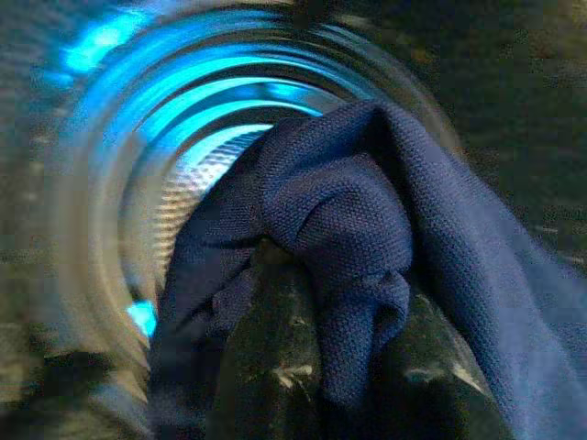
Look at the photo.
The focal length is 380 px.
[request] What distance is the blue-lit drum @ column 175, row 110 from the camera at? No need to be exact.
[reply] It's about 481 mm away.
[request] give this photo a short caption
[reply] gripper holding bunched fabric
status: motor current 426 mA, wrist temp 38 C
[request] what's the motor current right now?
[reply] the motor current is 426 mA.
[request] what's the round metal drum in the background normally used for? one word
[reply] laundry
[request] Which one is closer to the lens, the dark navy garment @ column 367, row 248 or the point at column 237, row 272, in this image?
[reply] The closer one is the dark navy garment @ column 367, row 248.
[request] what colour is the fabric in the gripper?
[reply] dark navy blue
